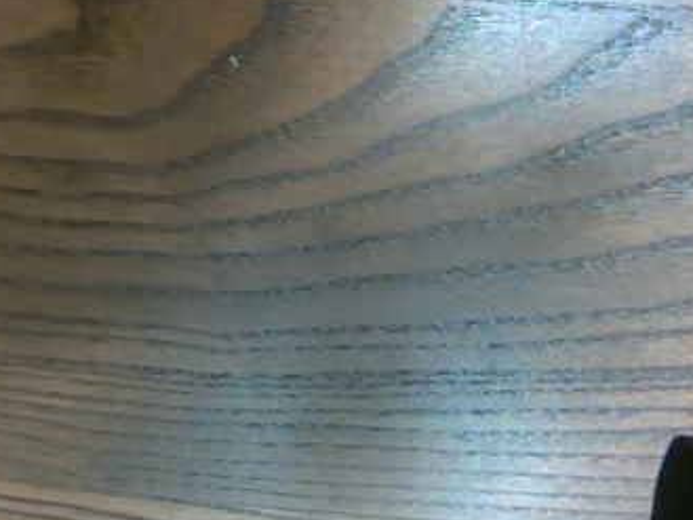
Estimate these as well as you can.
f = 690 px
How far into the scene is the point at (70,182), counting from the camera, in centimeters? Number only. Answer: 13
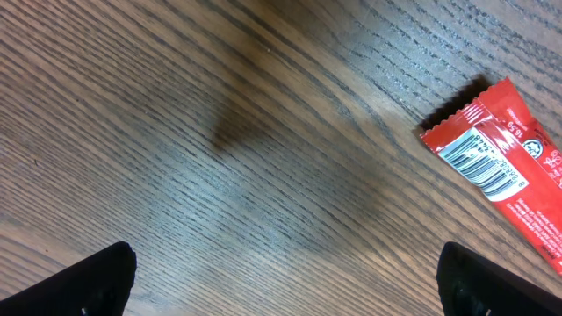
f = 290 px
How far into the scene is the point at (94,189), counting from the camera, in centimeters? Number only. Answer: 14
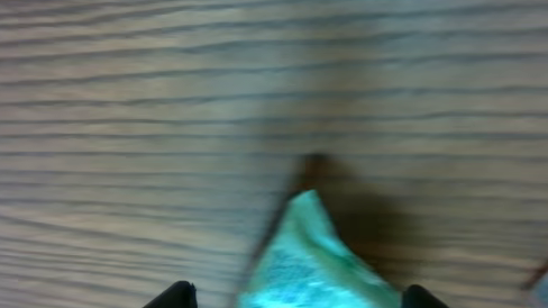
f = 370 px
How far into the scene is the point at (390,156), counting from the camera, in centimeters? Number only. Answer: 14
